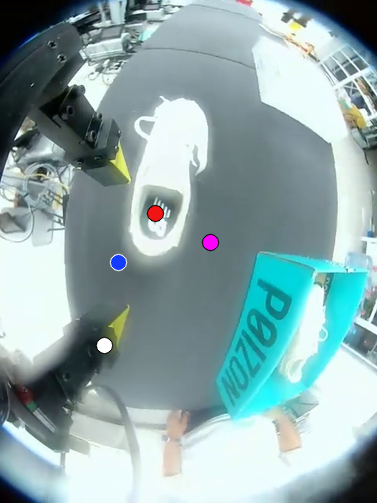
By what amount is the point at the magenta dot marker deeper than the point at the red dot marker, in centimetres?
5.5 cm.

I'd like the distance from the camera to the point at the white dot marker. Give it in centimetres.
6.7 cm.

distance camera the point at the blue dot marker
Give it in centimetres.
29.5 cm.

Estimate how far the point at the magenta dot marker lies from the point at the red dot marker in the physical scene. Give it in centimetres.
11.7 cm.

